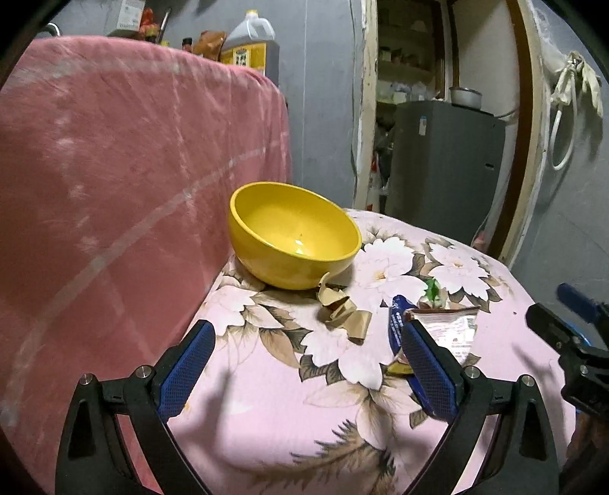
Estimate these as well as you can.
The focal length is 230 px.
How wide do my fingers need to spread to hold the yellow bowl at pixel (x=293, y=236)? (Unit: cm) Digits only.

11.6

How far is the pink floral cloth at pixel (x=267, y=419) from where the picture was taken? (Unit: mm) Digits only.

122

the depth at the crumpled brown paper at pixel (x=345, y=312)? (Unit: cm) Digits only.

19.3

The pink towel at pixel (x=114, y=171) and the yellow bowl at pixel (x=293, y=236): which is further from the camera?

yellow bowl

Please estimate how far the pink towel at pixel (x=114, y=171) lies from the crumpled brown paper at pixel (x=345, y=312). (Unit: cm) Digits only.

19.7

